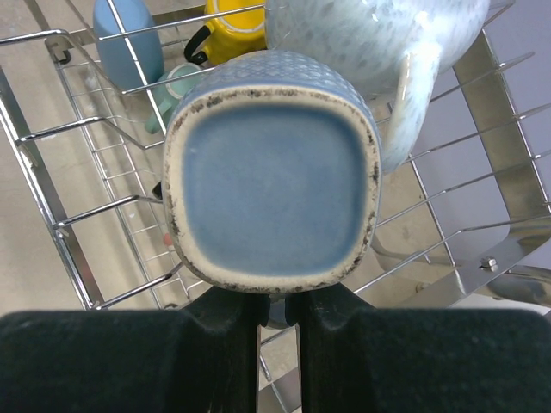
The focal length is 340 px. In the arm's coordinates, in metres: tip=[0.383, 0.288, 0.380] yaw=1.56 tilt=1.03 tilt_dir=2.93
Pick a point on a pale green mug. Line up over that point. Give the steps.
Pale green mug: pixel (379, 35)
Going straight down, the gripper lands at: (278, 246)
Gap right in the picture ≈ 0.023 m
Gap up in the picture ≈ 0.076 m
Picture right, in the arm's axes = (cos(yaw), sin(yaw)) = (cos(1.56), sin(1.56)) = (0.011, 1.000)
Picture up, in the arm's axes = (-sin(yaw), cos(yaw)) = (-1.000, 0.011)
Move = gap right × picture right + gap up × picture up = 0.023 × (0.011, 1.000) + 0.076 × (-1.000, 0.011) = (-0.076, 0.024) m
Goal = tip + move = (0.383, 0.288) + (-0.076, 0.024) = (0.307, 0.312) m
Length of the move = √((-0.076)² + 0.024²) = 0.080 m
Lined up before the move (within 0.02 m)? 0.080 ≥ 0.02, so no
